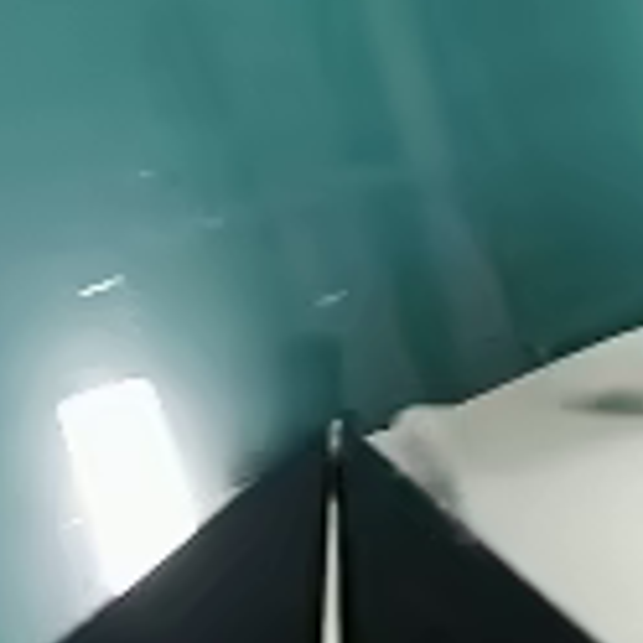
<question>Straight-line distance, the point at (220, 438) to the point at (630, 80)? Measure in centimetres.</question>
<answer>Estimated: 18.3 cm.</answer>
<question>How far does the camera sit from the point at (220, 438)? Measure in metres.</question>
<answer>0.416 m, roughly.</answer>
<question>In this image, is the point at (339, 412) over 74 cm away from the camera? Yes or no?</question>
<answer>no</answer>
